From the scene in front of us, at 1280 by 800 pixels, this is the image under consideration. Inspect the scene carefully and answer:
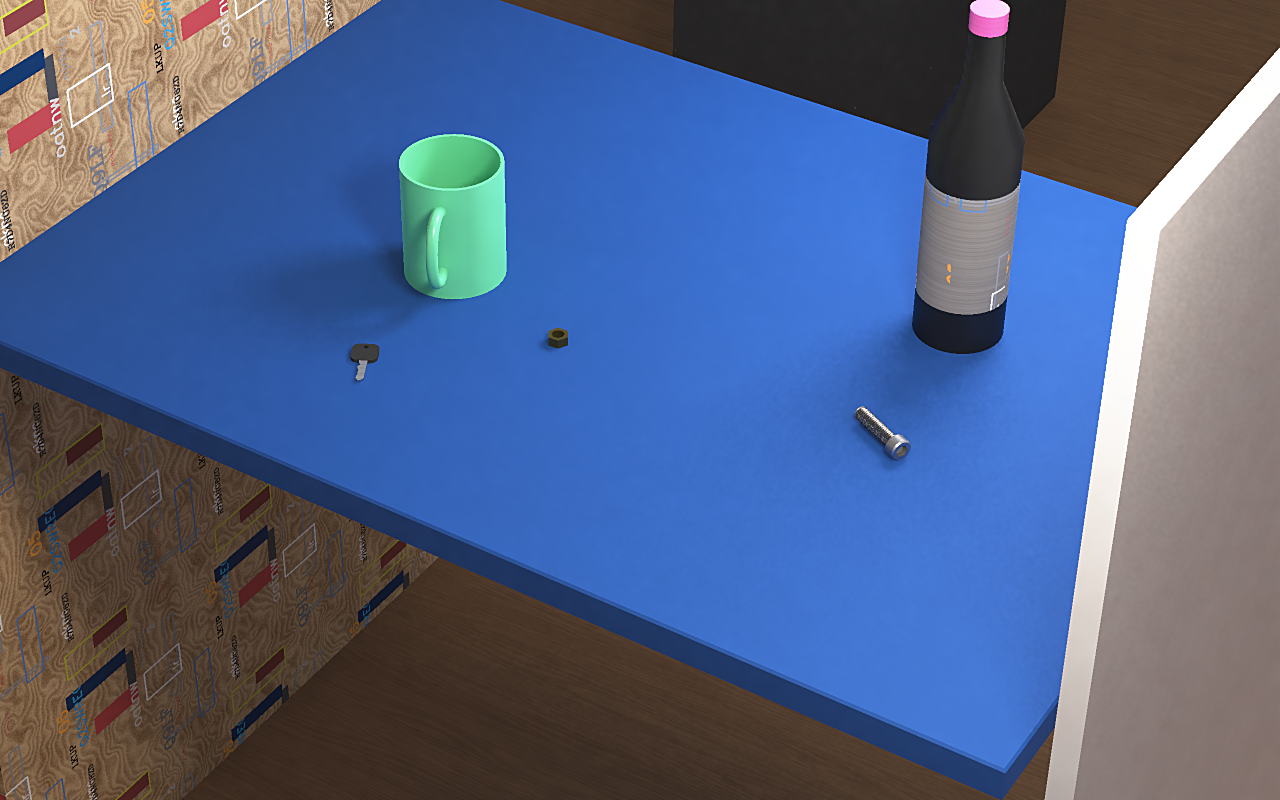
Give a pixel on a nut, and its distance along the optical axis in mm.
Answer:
(557, 338), 2256 mm

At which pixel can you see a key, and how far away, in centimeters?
(364, 357), 224.1 centimeters

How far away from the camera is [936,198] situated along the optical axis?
2.186 metres

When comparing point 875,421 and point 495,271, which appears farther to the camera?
point 495,271

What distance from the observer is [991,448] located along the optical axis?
2161 mm

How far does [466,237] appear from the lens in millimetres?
2278

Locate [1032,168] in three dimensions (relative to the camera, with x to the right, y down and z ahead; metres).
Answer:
(0.558, -0.329, 3.912)

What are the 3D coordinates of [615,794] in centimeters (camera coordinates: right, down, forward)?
(-2.6, 41.8, 291.7)

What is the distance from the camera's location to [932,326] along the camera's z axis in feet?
7.398

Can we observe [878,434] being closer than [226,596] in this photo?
Yes

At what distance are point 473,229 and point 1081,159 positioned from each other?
183.8 centimetres

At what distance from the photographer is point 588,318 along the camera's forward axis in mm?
2294

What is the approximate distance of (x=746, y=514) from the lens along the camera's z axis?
6.864 ft

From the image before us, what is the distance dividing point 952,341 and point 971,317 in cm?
2.8

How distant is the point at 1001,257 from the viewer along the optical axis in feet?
7.263

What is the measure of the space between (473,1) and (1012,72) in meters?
1.343

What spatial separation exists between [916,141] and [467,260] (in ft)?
1.557

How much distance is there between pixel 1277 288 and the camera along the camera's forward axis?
1855mm
